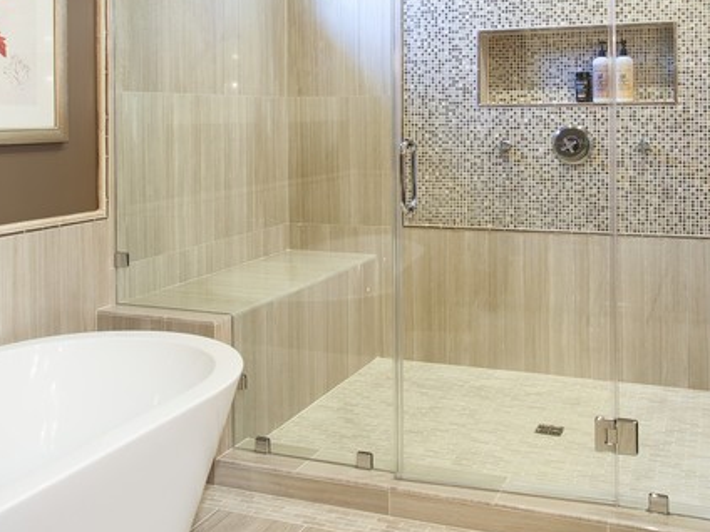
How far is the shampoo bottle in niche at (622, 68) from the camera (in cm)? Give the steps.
Edges: (622, 41), (625, 102)
True span ≈ 24.1 cm
Span in the image = √((625 − 622)² + (102 − 41)²) = 61 px
Focal length ≈ 860 px
Distance = focal length × true span ÷ span in the image = 860 × 24.1 ÷ 61 = 339.8 cm
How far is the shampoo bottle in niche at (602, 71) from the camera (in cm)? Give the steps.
Edges: (600, 42), (602, 102)
True span ≈ 24.4 cm
Span in the image = √((602 − 600)² + (102 − 42)²) = 60 px
Distance = focal length × true span ÷ span in the image = 860 × 24.4 ÷ 60 = 349.7 cm
